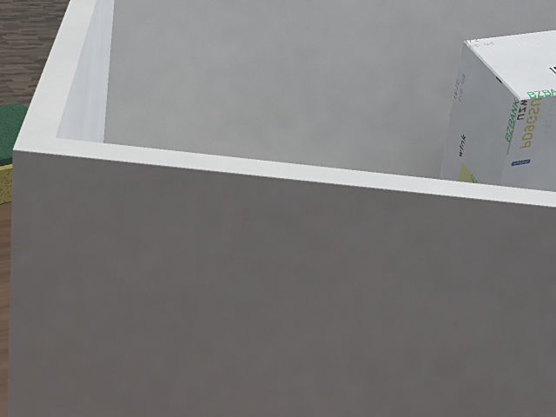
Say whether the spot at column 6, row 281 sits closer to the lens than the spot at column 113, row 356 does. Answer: no
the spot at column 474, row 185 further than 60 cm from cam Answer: no
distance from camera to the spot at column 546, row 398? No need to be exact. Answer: 29 cm
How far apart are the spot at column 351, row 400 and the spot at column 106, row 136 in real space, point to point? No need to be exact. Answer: 31 cm
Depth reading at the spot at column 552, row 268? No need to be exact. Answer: 26 cm
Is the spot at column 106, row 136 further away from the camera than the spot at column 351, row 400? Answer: yes
